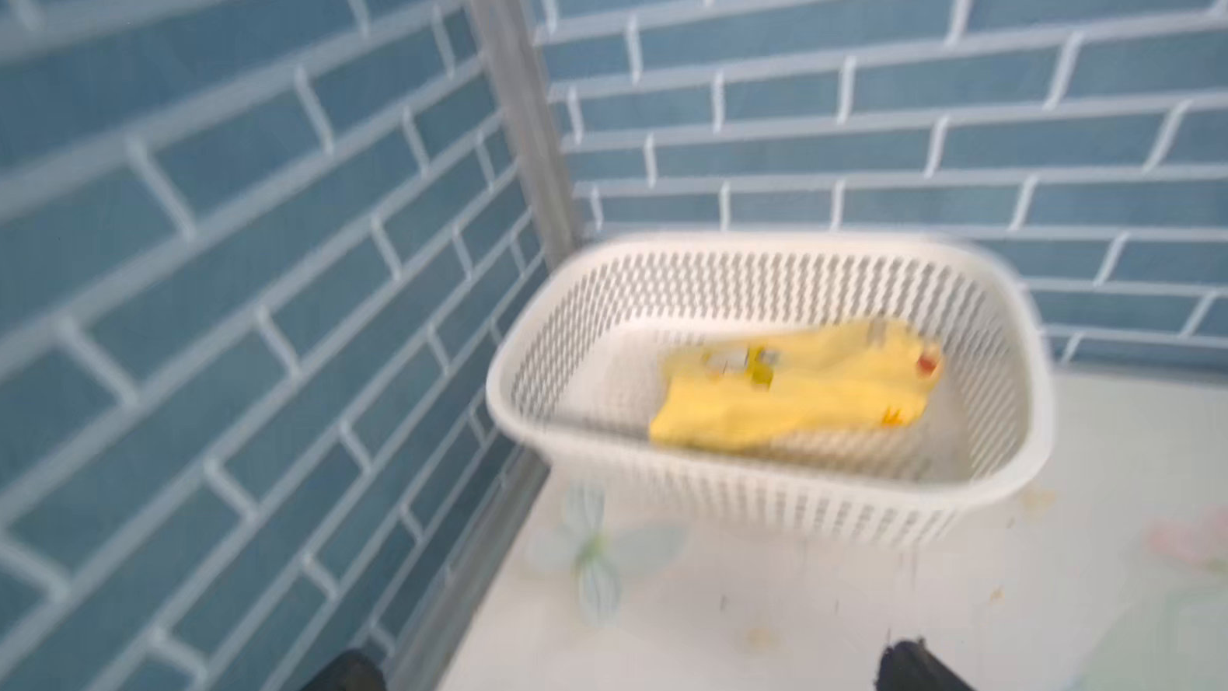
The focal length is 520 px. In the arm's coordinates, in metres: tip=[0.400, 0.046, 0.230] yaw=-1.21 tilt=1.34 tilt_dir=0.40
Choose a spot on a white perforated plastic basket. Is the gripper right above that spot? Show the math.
White perforated plastic basket: at (786, 511)
Going straight down, the gripper lands: below the image
Error right in the image: about 0.067 m
Error up in the image: about 0.148 m
Image right, in the arm's axes = (cos(yaw), sin(yaw)) = (cos(-1.21), sin(-1.21)) = (0.353, -0.936)
Image up, in the arm's axes = (-sin(yaw), cos(yaw)) = (0.936, 0.353)
Move = error right * image right + error up * image up = 0.067 * (0.353, -0.936) + 0.148 * (0.936, 0.353) = (0.162, -0.010) m
Goal = tip + move = (0.400, 0.046) + (0.162, -0.010) = (0.562, 0.036) m
Length of the move = sqrt(0.162^2 + (-0.010)^2) = 0.162 m
Lined up (within 0.02 m)? 0.162 >= 0.02, so no
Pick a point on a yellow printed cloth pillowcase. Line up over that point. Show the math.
Yellow printed cloth pillowcase: at (786, 390)
Going straight down, the gripper lands: below the image
Error right in the image: about 0.083 m
Error up in the image: about 0.223 m
Image right, in the arm's axes = (cos(yaw), sin(yaw)) = (cos(-1.21), sin(-1.21)) = (0.353, -0.936)
Image up, in the arm's axes = (-sin(yaw), cos(yaw)) = (0.936, 0.353)
Move = error right * image right + error up * image up = 0.083 * (0.353, -0.936) + 0.223 * (0.936, 0.353) = (0.238, 0.001) m
Goal = tip + move = (0.400, 0.046) + (0.238, 0.001) = (0.638, 0.047) m
Length of the move = sqrt(0.238^2 + 0.001^2) = 0.238 m
Already lined up (within 0.02 m)? 0.238 >= 0.02, so no
